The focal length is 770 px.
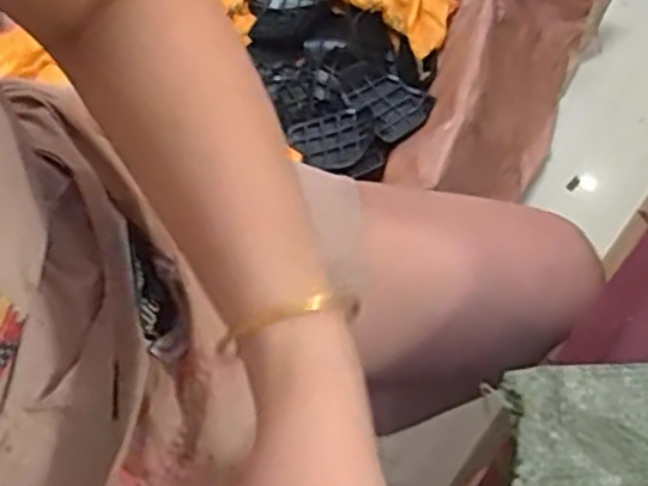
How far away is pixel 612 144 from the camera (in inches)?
45.67

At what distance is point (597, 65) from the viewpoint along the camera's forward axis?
4.051 feet

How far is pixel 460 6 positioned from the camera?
1.11 m

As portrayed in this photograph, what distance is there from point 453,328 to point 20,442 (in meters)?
0.33

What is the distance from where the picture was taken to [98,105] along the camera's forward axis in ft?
1.12

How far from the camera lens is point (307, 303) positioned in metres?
0.29

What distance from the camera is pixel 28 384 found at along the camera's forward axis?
1.158 feet

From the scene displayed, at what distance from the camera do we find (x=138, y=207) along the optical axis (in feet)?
1.41

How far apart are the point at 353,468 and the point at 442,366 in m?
0.33

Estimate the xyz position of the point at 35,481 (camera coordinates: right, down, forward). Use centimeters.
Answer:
(-12.8, 10.6, 36.8)

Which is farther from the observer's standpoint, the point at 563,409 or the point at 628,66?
the point at 628,66

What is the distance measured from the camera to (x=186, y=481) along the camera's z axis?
466 mm

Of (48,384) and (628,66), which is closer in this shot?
(48,384)

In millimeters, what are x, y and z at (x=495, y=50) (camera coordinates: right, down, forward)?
(247, -277, 1077)

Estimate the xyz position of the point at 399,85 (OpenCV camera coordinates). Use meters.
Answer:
(0.111, -0.230, 1.106)

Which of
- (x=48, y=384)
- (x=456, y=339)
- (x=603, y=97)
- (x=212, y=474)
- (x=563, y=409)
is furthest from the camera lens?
(x=603, y=97)

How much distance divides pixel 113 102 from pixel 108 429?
166 millimetres

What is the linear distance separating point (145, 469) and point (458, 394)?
9.43 inches

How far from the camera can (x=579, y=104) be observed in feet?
3.98

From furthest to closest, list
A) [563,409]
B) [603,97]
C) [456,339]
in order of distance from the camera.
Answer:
[603,97] > [456,339] > [563,409]

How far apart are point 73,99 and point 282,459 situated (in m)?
0.27

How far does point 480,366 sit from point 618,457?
25.9 cm
